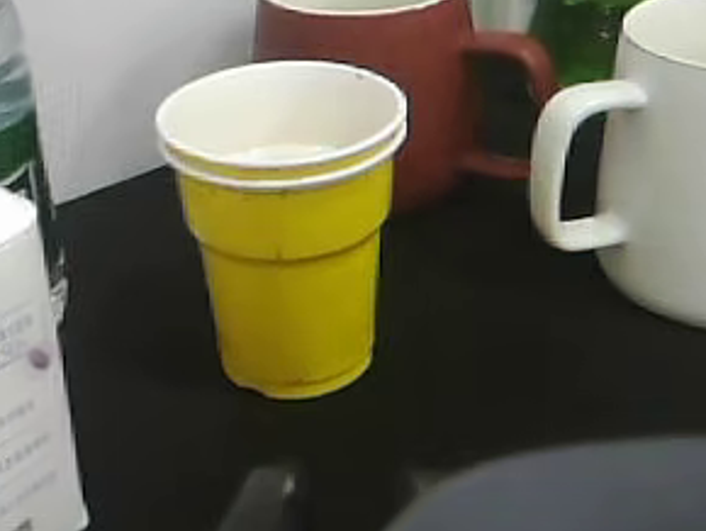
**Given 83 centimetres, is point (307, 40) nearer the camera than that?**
Yes.

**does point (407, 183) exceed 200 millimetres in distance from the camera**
Yes.

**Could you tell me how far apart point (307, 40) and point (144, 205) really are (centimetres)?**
The distance is about 9.9 centimetres.

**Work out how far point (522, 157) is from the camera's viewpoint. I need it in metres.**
Maybe 0.486 metres.

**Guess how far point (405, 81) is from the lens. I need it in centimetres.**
Point (405, 81) sits about 42.6 centimetres away.

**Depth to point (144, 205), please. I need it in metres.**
Roughly 0.468 metres from the viewpoint.

